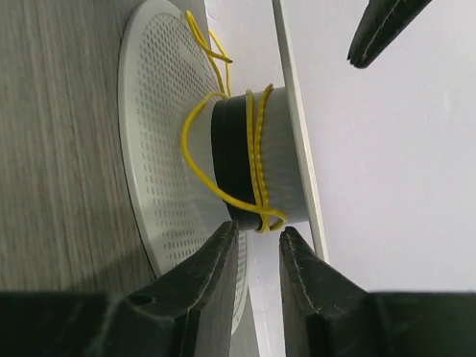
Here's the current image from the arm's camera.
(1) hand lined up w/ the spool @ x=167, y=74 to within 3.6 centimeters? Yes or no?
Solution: no
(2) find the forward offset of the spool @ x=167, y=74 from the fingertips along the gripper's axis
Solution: around 8.9 centimeters
